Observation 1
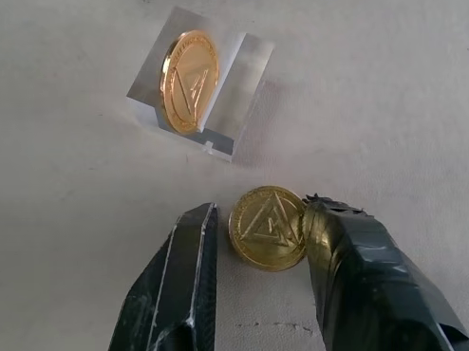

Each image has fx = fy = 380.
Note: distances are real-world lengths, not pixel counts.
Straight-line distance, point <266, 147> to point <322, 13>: 5.0 cm.
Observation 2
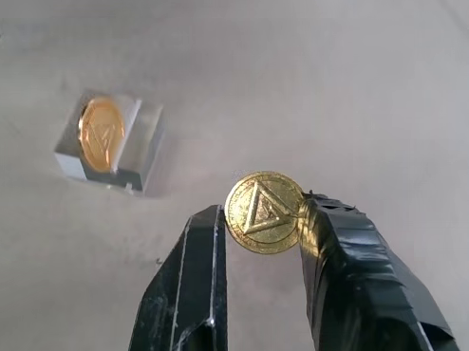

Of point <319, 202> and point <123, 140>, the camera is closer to point <319, 202>.
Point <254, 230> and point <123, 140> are 6.1 cm apart.
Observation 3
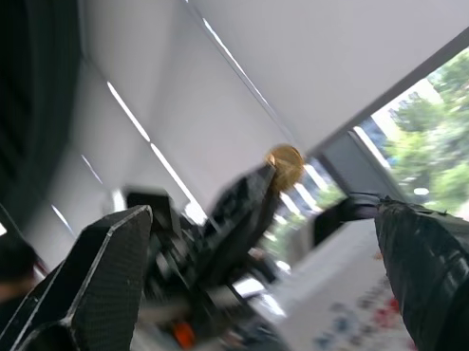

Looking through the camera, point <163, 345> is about 19.2 cm away.
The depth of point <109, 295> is 7.3 cm.
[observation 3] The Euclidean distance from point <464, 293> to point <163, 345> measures 16.3 cm.
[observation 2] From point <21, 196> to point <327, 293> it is 11.3 cm.
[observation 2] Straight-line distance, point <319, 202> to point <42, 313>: 9.1 cm.
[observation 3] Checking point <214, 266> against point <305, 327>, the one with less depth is point <214, 266>.
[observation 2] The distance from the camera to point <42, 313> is 11.4 cm.
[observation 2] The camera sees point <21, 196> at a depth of 13.2 cm.
